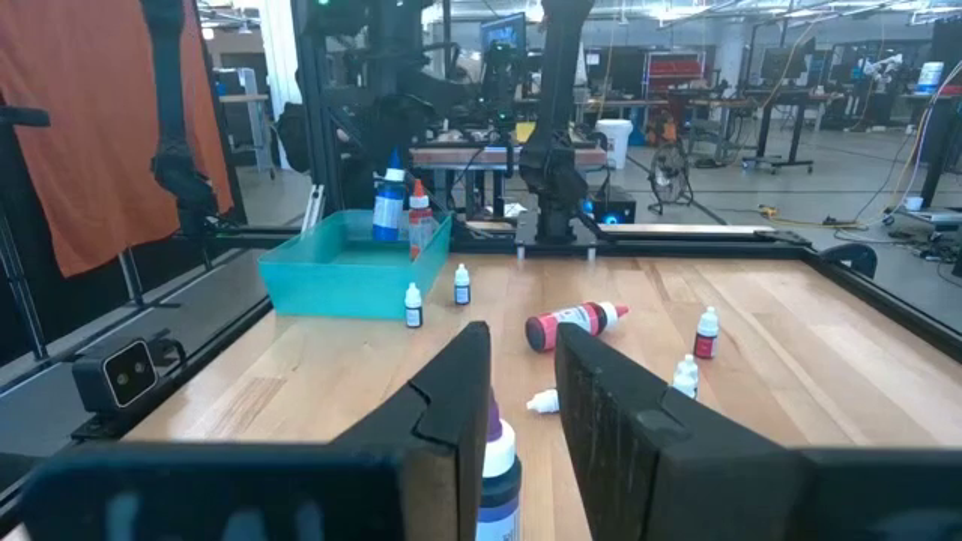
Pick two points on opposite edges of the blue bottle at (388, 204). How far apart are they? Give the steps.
Physical size ≈ 11.3 cm
Edges: (384, 239), (396, 150)
Size in pixels = √((396 − 384)² + (239 − 150)²) = 90 px
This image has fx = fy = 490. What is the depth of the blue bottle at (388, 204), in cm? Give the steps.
Distance = focal length × physical size / size in pixels = 490 × 11.3 / 90 = 61.5 cm
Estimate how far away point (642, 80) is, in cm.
398.4
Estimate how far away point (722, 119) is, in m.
4.014
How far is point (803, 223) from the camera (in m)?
3.232
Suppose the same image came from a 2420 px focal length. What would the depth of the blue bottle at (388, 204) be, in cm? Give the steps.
Distance = focal length × physical size / size in pixels = 2420 × 11.3 / 90 = 303.8 cm
